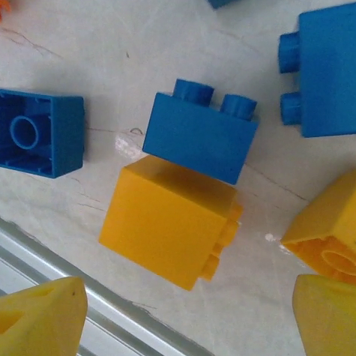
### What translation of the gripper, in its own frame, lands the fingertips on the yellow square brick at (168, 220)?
0.7 centimeters to the left / 1.7 centimeters up / 1.5 centimeters forward.

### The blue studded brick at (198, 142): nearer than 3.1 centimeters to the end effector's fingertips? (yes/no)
No.

